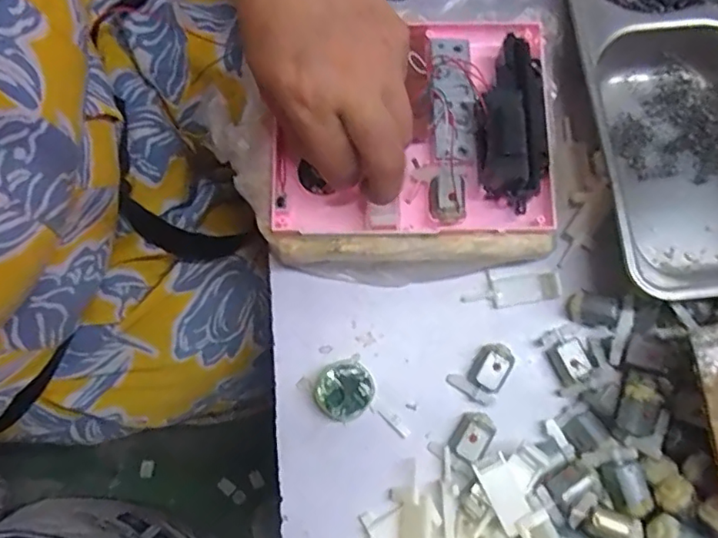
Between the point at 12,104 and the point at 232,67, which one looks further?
the point at 232,67

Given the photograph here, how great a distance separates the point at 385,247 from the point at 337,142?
0.068 metres

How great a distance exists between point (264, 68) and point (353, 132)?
51 millimetres

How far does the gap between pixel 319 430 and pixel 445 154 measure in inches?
7.17

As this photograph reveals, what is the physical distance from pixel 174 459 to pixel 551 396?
843mm

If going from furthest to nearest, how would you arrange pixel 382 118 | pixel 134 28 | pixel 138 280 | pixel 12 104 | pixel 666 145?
1. pixel 134 28
2. pixel 138 280
3. pixel 666 145
4. pixel 382 118
5. pixel 12 104

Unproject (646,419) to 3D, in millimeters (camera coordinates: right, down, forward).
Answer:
(159, 83, 312)

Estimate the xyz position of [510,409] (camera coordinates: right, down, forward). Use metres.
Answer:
(0.093, 0.086, 0.347)

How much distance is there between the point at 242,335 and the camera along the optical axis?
0.447 meters

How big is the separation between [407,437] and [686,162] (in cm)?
24.2

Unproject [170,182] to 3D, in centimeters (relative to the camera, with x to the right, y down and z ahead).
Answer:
(-13.6, -6.3, 41.8)

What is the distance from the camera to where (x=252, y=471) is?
100.1 centimetres

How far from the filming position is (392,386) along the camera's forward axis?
349 mm

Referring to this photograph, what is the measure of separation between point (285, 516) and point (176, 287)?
6.98 inches

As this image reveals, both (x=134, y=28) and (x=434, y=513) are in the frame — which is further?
(x=134, y=28)

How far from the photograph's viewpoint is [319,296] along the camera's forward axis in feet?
1.178

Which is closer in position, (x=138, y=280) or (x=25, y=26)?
(x=25, y=26)

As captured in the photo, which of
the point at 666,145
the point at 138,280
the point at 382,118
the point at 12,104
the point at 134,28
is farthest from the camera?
the point at 134,28

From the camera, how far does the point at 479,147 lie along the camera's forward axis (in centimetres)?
33.3

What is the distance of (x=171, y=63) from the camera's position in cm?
43.9

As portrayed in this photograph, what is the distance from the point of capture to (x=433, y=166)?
1.093 ft

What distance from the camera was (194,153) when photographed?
0.453 m

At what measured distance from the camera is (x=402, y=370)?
0.351m
